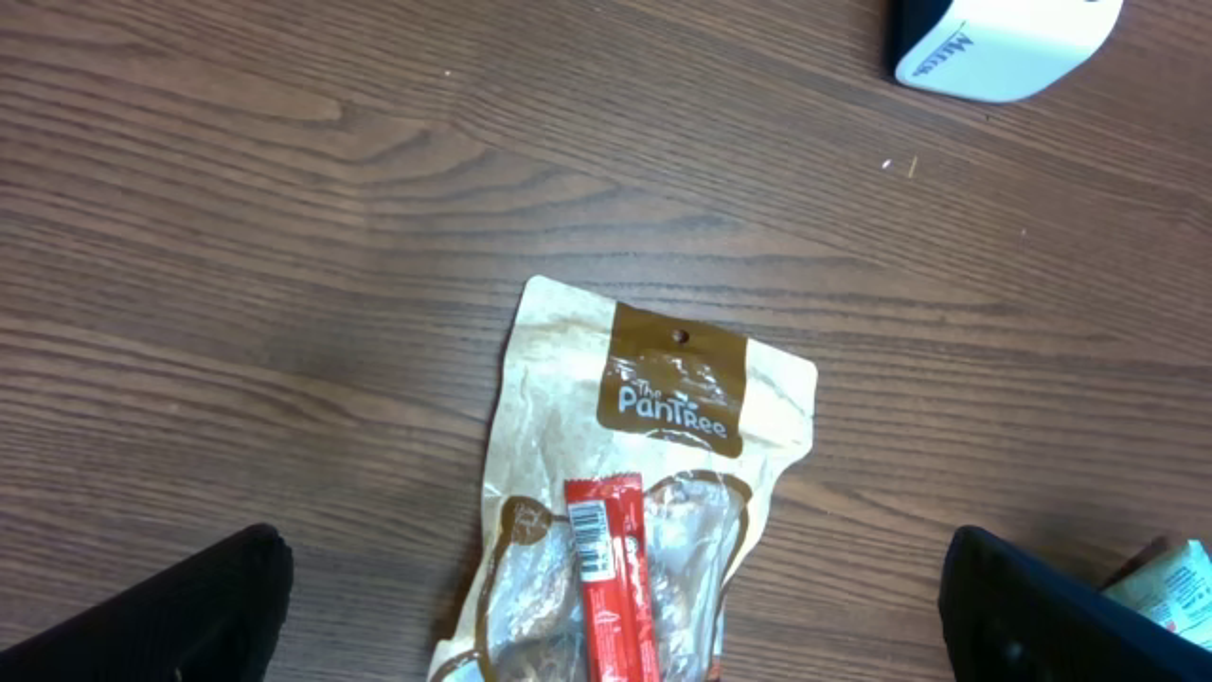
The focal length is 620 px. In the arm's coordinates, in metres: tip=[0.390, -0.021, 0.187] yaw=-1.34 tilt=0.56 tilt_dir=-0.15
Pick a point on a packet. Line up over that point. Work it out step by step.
Packet: pixel (654, 406)
Where the gripper would land: (511, 443)
Gap right in the image ≈ 0.064 m
Gap up in the image ≈ 0.017 m
Image right, in the arm's axes = (cos(yaw), sin(yaw)) = (cos(-1.34), sin(-1.34)) = (0.229, -0.973)
Image up, in the arm's axes = (-sin(yaw), cos(yaw)) = (0.973, 0.229)
Move = gap right × image right + gap up × image up = 0.064 × (0.229, -0.973) + 0.017 × (0.973, 0.229) = (0.031, -0.058) m
Goal = tip + move = (0.390, -0.021) + (0.031, -0.058) = (0.421, -0.079) m
Length of the move = √(0.031² + (-0.058)²) = 0.066 m
Lined up already (within 0.02 m)? 0.066 ≥ 0.02, so no
